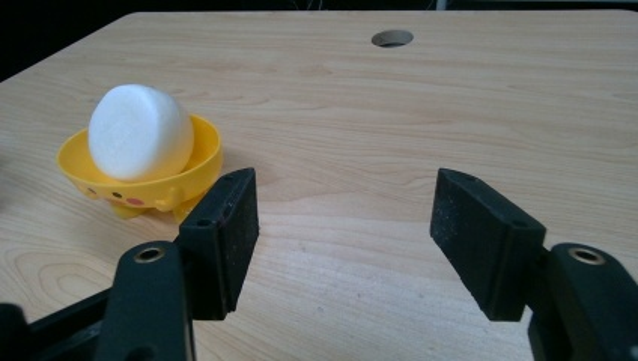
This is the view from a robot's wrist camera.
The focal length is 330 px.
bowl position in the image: <152, 193>
